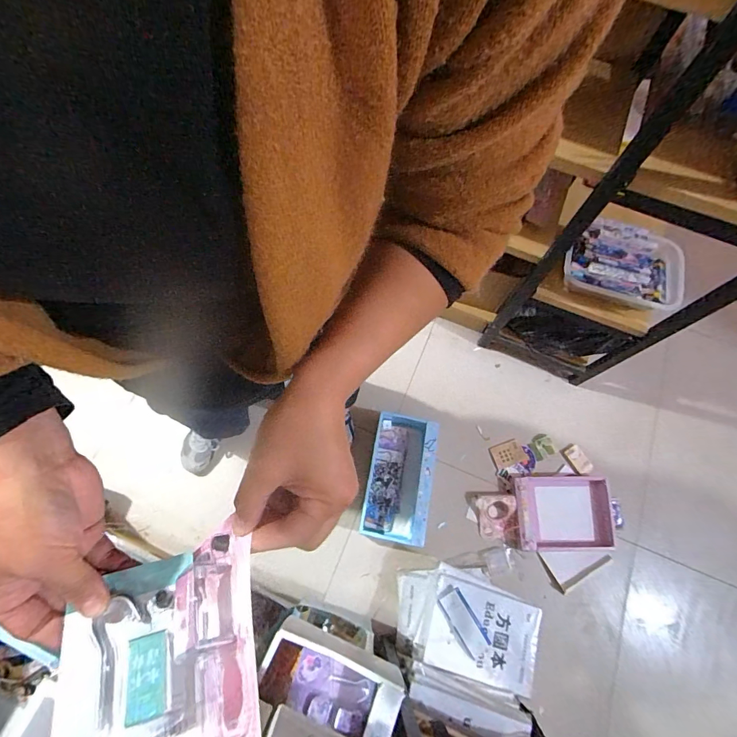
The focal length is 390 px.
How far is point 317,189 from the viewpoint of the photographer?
0.615 ft

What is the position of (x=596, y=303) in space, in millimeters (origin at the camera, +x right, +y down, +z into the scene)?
(544, -154, 929)

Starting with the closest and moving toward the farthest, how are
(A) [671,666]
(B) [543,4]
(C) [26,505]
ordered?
1. (B) [543,4]
2. (C) [26,505]
3. (A) [671,666]

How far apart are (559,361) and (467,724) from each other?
35.88 inches

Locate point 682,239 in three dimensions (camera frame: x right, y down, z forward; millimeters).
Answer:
(695, -285, 864)

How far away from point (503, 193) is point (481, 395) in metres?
1.025

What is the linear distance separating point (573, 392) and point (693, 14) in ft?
2.892

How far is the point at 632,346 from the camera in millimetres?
1015

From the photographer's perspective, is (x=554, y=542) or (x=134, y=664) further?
(x=554, y=542)

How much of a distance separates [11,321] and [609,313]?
1.056 meters

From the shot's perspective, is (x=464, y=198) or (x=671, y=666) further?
(x=671, y=666)

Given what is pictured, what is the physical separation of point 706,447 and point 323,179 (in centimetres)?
143.7

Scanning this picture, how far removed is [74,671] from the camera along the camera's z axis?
0.798 feet

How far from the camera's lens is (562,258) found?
89.0 centimetres

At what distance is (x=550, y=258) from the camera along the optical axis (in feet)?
2.913

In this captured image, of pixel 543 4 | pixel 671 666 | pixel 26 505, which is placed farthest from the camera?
pixel 671 666

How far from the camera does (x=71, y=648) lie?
250 mm

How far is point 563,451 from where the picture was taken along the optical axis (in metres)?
1.160

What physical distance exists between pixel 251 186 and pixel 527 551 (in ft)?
3.851

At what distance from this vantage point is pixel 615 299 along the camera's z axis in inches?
35.51

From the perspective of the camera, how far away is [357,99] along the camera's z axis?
0.529 ft

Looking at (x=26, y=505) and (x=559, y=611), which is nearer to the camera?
(x=26, y=505)

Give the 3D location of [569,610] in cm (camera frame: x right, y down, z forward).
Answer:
(54.4, 65.4, 105.4)
